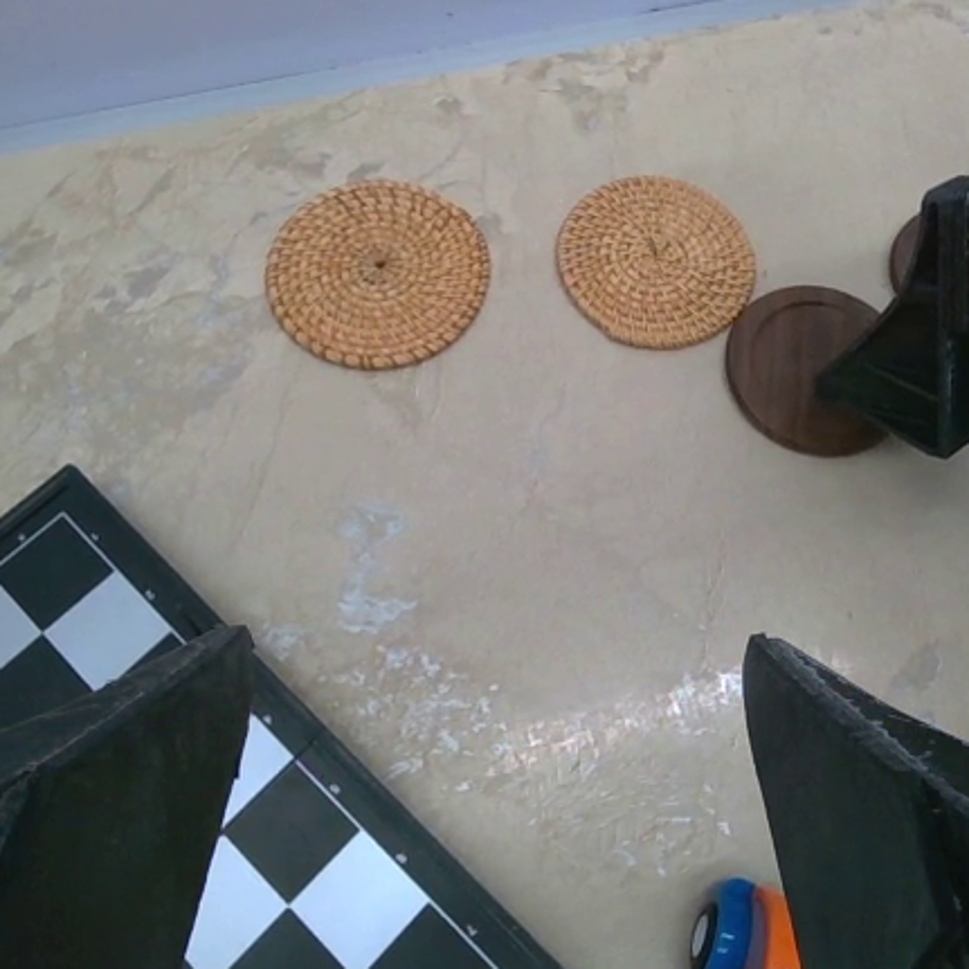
(1) If the camera were level and pointing due south, would the dark brown coaster @ column 792, row 329 be toward the east or west?
Solution: west
(2) Moving the dark brown coaster @ column 792, row 329 away from the photo's centre by pulling: which side is the puller on, right or left?
Solution: right
